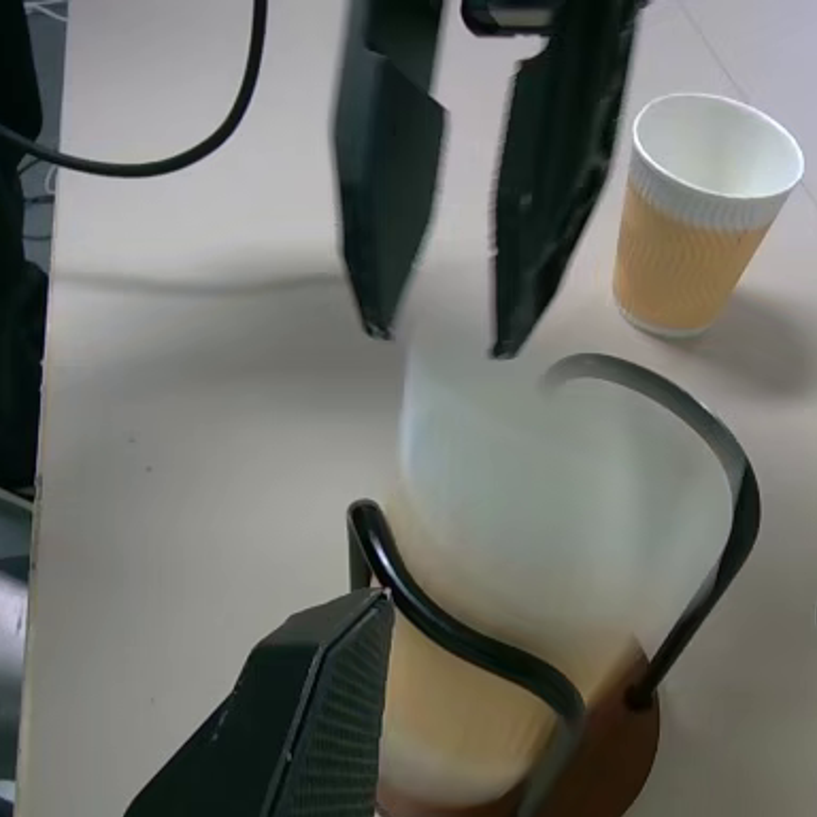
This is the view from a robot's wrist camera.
Query: What's the biggest dimension of the cup at pixel (718,164)?
Result: Approximately 10.1 centimeters
Query: Give me the depth of the cup at pixel (718,164).
Result: Approximately 36.5 centimeters
Query: Check whether the width of the cup at pixel (718,164) is under 4.7 centimeters. Return a boolean.
Result: False
